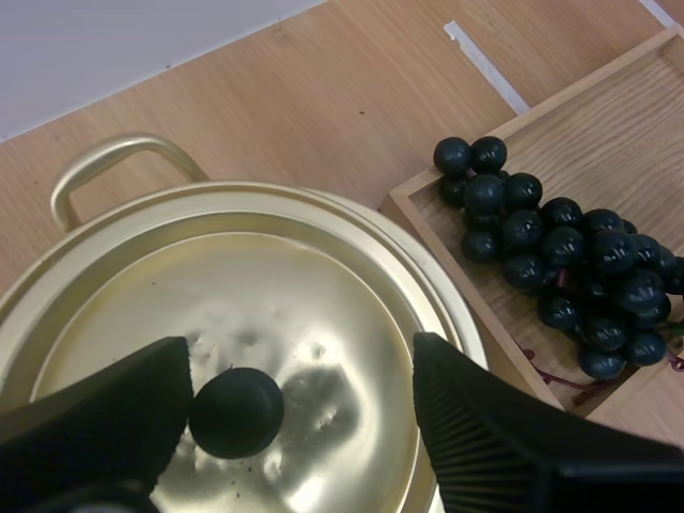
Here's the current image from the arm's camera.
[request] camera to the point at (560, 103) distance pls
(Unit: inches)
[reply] approx. 10.4 in
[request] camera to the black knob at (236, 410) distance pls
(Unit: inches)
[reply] approx. 4.9 in
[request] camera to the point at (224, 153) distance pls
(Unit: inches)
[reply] approx. 9.8 in
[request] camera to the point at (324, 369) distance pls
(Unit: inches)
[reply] approx. 5.9 in
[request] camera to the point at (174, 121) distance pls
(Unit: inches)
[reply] approx. 9.9 in
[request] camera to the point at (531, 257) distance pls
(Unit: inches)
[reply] approx. 8.1 in
